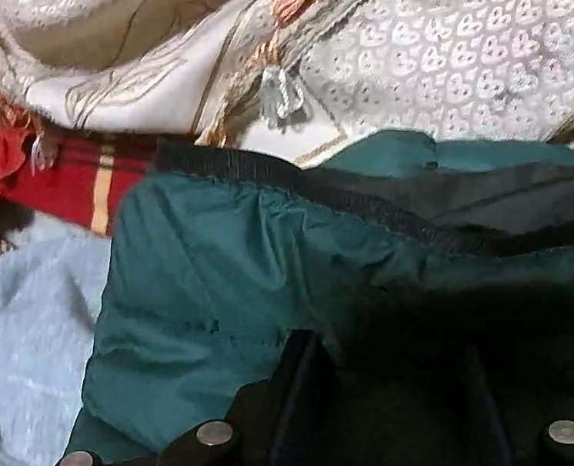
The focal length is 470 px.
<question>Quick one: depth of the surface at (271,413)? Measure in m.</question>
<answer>0.087</answer>
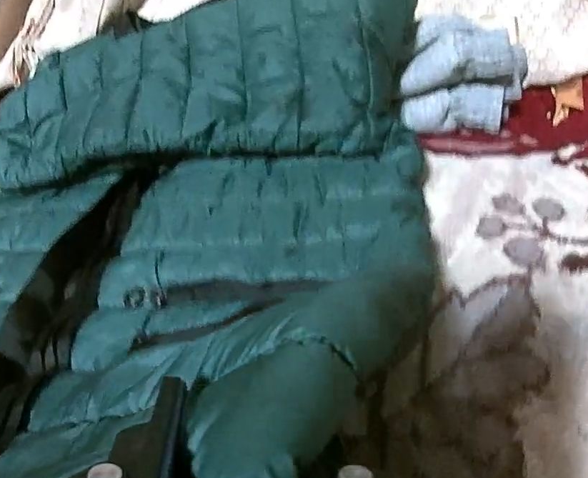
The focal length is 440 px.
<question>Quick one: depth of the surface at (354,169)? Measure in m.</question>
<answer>0.292</answer>
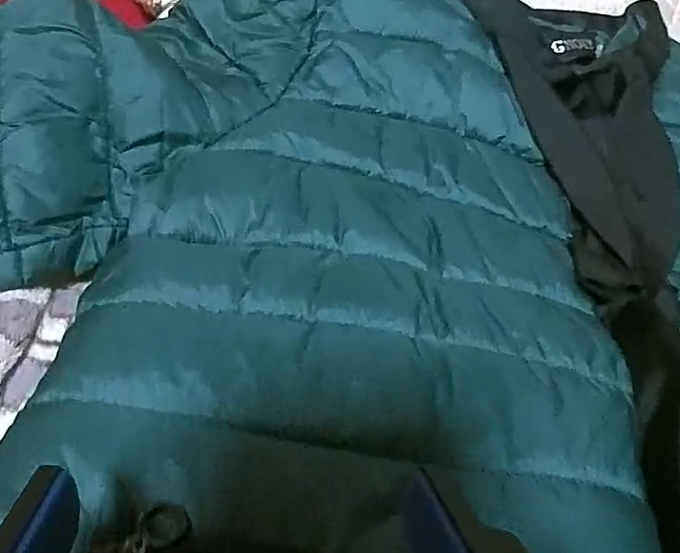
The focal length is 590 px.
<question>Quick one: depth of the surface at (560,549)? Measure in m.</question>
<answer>0.147</answer>
